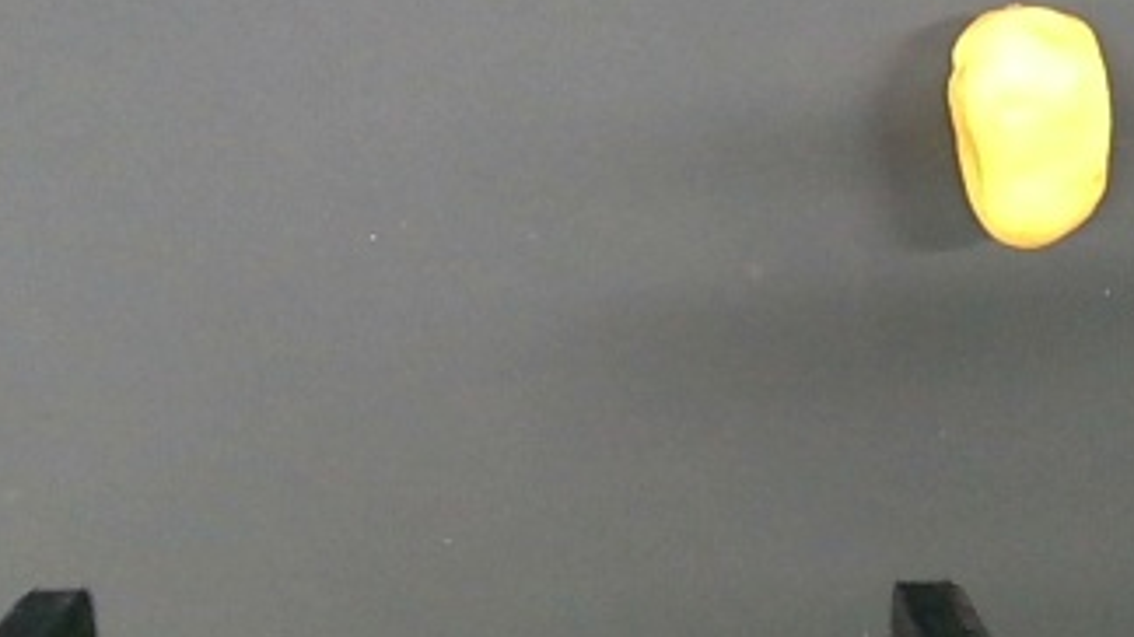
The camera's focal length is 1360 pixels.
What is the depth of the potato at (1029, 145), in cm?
50.6
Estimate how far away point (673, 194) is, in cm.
55.2
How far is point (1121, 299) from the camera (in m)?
0.56
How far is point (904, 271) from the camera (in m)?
0.56
